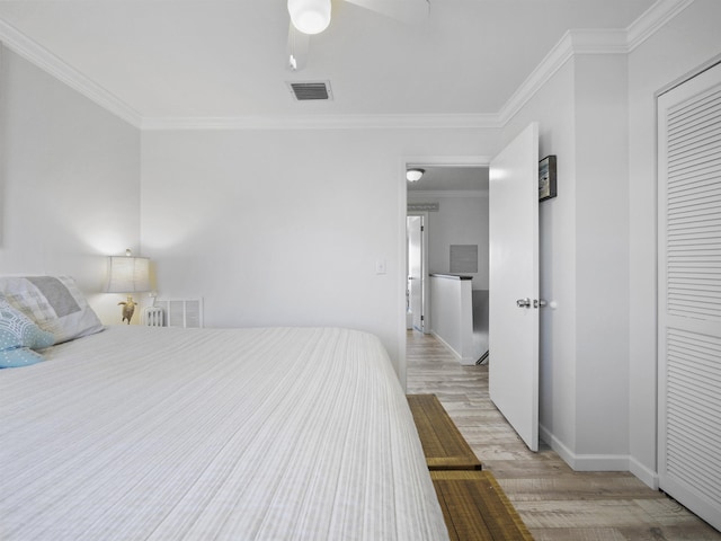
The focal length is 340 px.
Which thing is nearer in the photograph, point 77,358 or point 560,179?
point 77,358

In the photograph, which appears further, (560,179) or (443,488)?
(560,179)

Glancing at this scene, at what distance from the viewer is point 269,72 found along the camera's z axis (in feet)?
7.46

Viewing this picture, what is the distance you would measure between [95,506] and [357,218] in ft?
8.53

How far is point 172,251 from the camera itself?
3012 millimetres

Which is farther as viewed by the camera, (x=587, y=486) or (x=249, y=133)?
(x=249, y=133)

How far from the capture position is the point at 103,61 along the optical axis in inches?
85.3

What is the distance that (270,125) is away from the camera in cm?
296

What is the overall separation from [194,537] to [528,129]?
8.14 feet

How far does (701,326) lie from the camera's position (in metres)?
1.58

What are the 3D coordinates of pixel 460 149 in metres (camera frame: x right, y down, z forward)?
(0.86, -1.05, 2.98)

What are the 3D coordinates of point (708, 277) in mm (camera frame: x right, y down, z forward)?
(1568, 33, 1553)

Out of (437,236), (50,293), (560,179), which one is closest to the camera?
(50,293)

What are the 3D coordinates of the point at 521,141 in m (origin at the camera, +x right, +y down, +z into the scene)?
(1.07, -0.86, 2.30)

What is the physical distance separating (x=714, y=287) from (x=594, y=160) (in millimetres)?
871

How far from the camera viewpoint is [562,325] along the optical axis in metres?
2.11

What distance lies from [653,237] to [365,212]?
75.9 inches

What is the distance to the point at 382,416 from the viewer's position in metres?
0.91

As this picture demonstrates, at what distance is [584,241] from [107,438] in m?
2.28

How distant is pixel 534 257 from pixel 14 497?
2331 mm

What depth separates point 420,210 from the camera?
6.12m

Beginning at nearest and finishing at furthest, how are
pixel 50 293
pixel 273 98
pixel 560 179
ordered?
pixel 50 293, pixel 560 179, pixel 273 98

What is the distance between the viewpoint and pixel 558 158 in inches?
84.5
